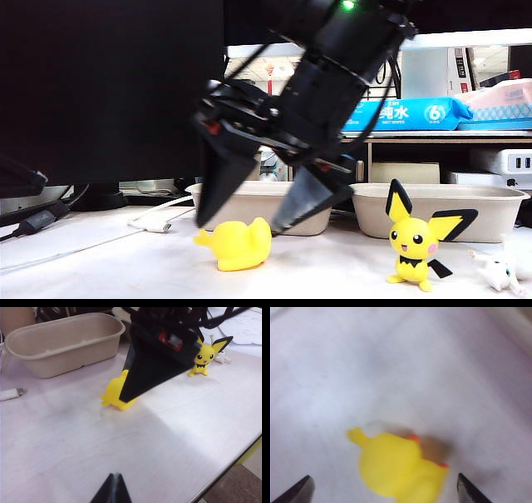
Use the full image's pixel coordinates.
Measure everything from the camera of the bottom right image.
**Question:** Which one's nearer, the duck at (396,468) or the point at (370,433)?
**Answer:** The duck at (396,468) is in front.

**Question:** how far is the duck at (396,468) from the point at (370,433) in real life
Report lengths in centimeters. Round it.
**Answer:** Around 5 cm, point to point.

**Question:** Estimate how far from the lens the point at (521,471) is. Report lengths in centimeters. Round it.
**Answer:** About 11 cm.

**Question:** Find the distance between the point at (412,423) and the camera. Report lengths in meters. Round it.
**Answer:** Its depth is about 0.13 m.

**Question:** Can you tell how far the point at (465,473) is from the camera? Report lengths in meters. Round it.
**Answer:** Estimated at 0.12 m.

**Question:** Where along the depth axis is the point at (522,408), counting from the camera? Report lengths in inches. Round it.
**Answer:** Roughly 5 in from the viewpoint.

